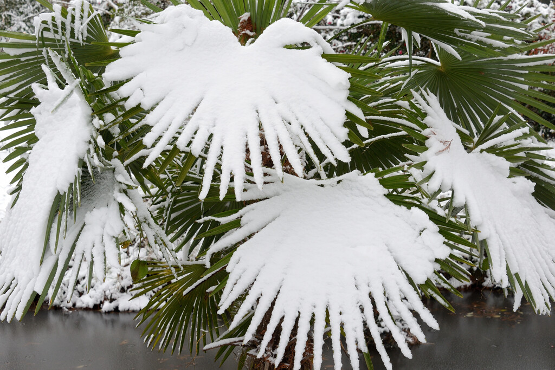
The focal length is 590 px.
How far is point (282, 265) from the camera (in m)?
1.884
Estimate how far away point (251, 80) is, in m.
1.738
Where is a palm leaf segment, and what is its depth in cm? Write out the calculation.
Pixel: (234, 93)
Endpoints: (110, 65), (361, 116)
Size in pixels = sqrt((361 - 110)^2 + (116 - 65)^2) = 256 px
True size: about 75.0 cm
Distance from the camera = focal length * true size / size in pixels = 590 * 75.0 / 256 = 172.9 cm
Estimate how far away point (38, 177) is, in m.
1.966
